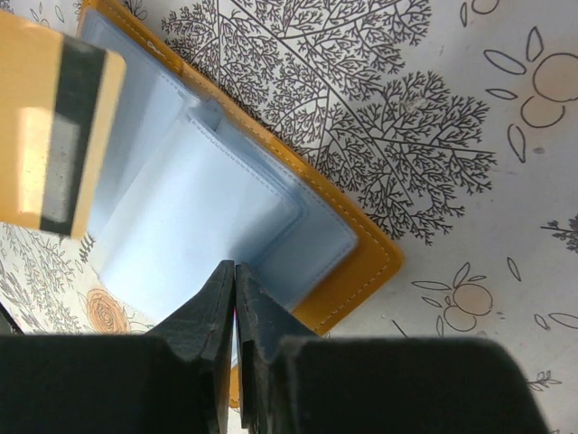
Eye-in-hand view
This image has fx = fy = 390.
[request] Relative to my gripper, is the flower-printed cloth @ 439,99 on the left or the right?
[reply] right
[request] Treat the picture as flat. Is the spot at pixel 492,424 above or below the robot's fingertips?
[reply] below
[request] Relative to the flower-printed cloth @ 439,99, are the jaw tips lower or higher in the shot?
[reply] lower
